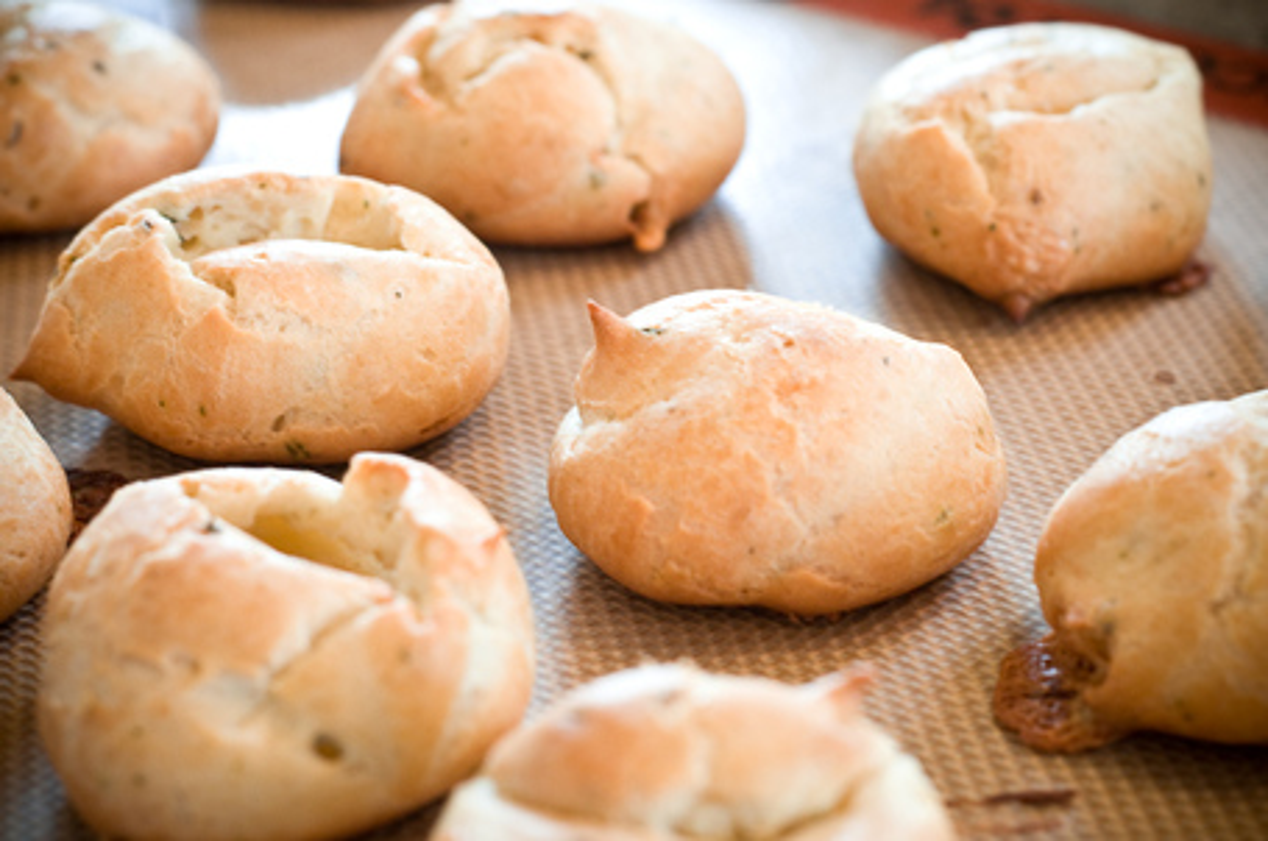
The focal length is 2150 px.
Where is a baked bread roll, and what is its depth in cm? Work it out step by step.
Position in the image: (271, 316)
Opposite edges: (43, 316), (505, 321)
Size in pixels = sqrt((505 - 43)^2 + (321 - 316)^2) = 462 px
Real size: about 5.5 cm
Distance from the camera = focal length * real size / size in pixels = 2150 * 5.5 / 462 = 25.6 cm
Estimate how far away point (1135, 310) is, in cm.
29.8
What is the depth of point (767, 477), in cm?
23.1
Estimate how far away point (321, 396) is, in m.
0.254
